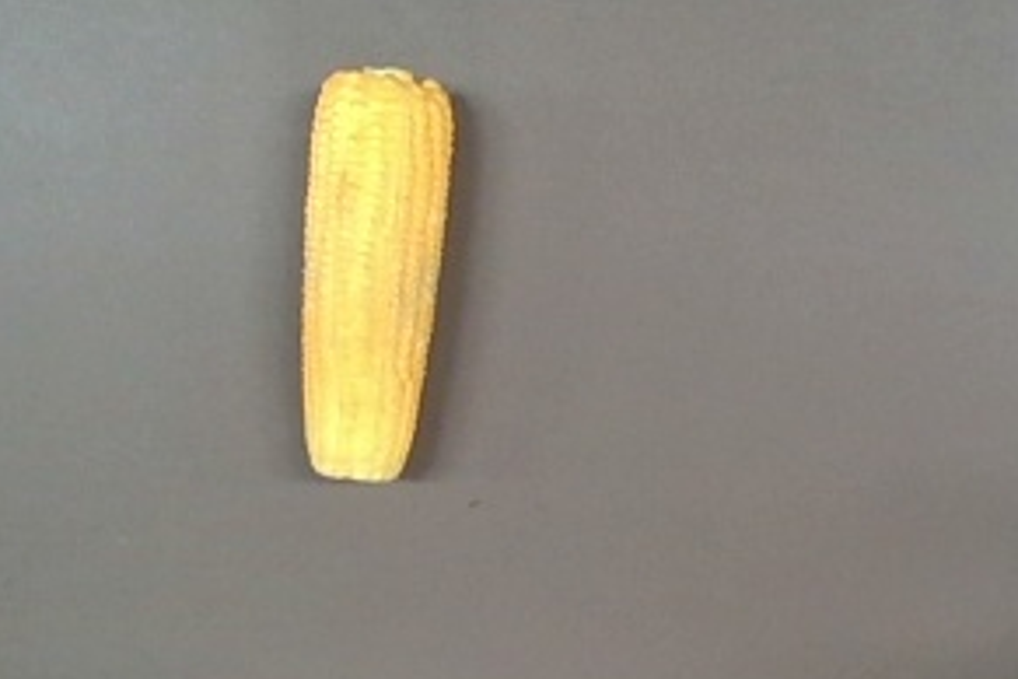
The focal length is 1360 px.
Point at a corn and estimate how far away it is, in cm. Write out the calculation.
Position in the image: (376, 211)
Edges: (351, 476), (388, 71)
Size in the image = sqrt((388 - 351)^2 + (476 - 71)^2) = 407 px
True size: about 15.1 cm
Distance from the camera = focal length * true size / size in the image = 1360 * 15.1 / 407 = 50.5 cm
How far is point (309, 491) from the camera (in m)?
0.553
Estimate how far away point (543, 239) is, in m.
0.538
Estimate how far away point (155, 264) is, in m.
0.537
